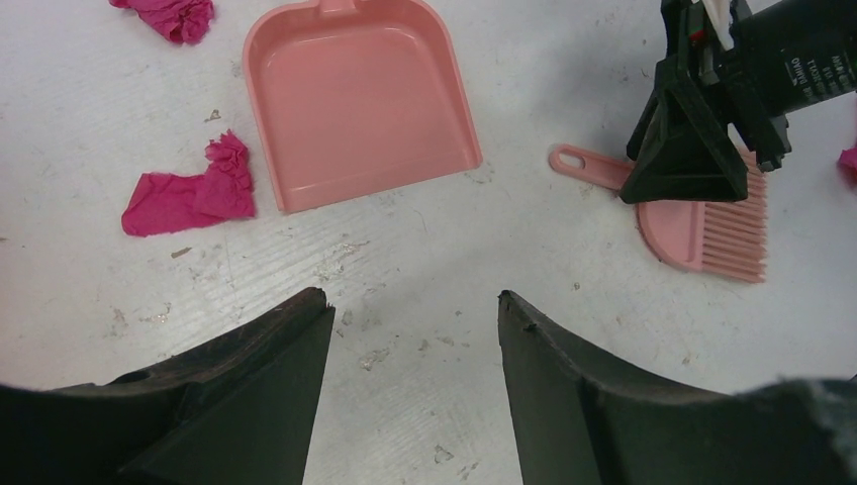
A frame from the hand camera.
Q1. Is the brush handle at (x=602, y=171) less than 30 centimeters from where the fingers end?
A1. yes

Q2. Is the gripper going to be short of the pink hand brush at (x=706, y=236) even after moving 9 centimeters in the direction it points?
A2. yes

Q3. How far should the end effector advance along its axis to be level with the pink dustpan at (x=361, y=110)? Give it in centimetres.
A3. 18.8 centimeters

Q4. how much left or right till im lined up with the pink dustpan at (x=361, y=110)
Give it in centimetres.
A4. 4.3 centimeters left

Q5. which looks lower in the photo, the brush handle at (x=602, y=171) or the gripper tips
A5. the gripper tips

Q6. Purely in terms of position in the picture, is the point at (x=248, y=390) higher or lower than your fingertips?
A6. lower

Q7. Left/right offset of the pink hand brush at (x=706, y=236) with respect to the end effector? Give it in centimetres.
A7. 23.3 centimeters right

